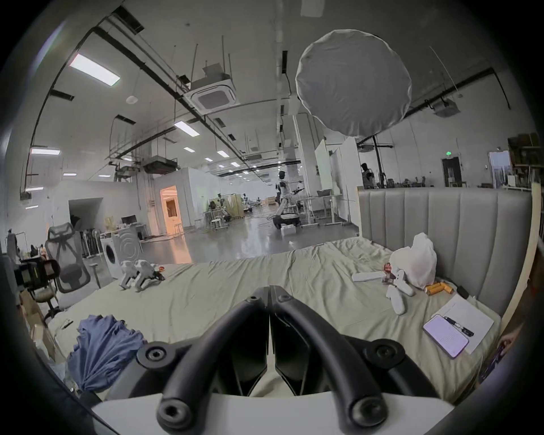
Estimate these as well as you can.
Tell me the distance from the viewpoint to the spot at pixel x=294, y=241. Roughly is fine. Write numbers in words.
Three hundred eight centimetres.

Tell me the distance from the viewpoint to the spot at pixel x=239, y=253. Roughly is fine. Write numbers in words.
Two hundred ninety-one centimetres.

Tell me the distance from the viewpoint to the spot at pixel x=180, y=248. Roughly is fine. Write numbers in words.
Three hundred ninety-nine centimetres.

Tell me the distance from the viewpoint to the spot at pixel x=149, y=320. Roughly is fine. Write numbers in words.
Forty-five centimetres.

Tell me the distance from the viewpoint to the spot at pixel x=341, y=305. Roughly is fine. Write numbers in words.
Forty-eight centimetres.

Tell me the distance from the viewpoint to the spot at pixel x=359, y=161. Roughly is fine. Write numbers in words.
Two hundred thirty-one centimetres.

